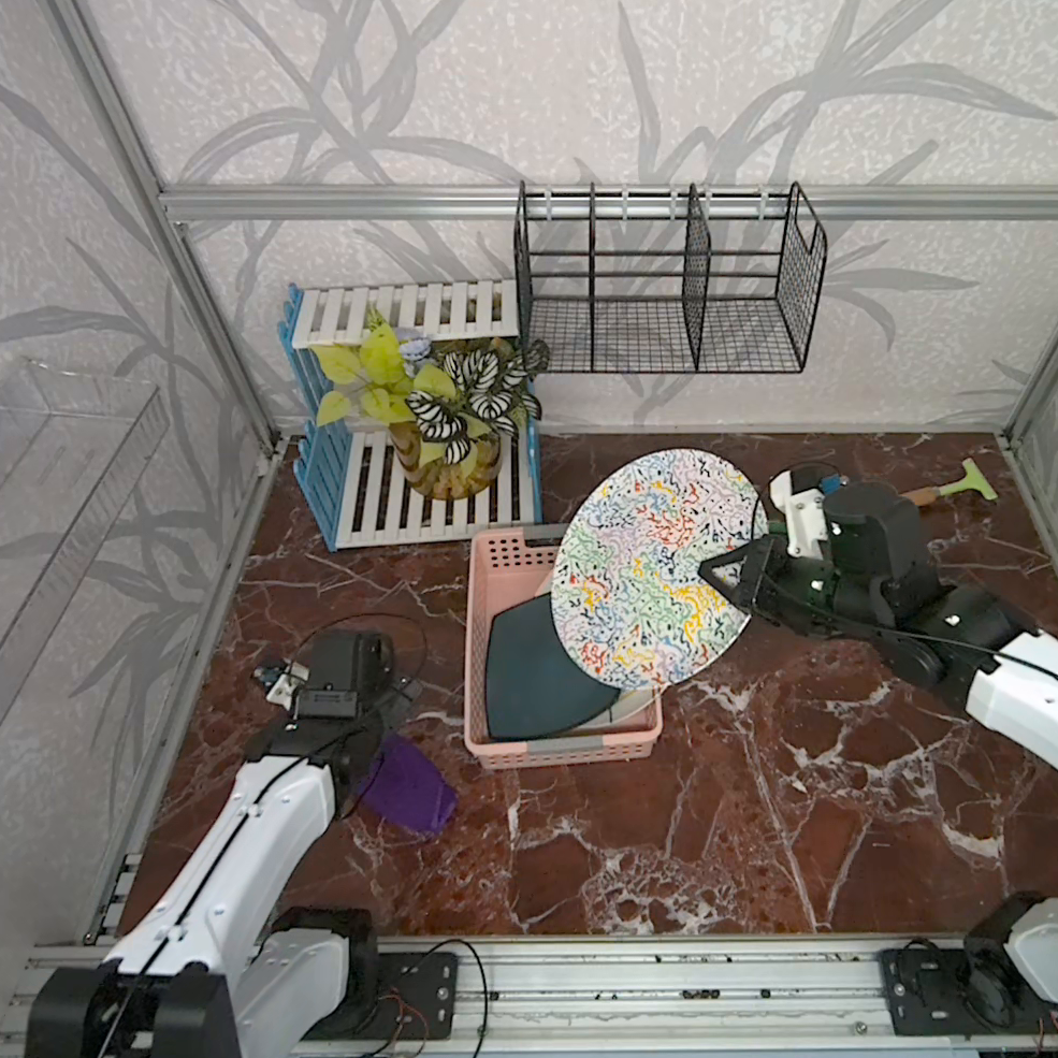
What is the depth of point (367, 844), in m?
0.846
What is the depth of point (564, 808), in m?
0.869
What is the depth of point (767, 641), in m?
1.005
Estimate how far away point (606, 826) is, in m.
0.855
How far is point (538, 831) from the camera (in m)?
0.851
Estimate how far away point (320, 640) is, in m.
0.674
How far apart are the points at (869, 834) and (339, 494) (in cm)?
80.6
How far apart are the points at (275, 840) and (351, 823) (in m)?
0.366
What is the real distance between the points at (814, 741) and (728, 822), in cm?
14.2
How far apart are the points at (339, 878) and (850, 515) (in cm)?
64.2
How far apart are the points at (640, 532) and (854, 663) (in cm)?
35.3
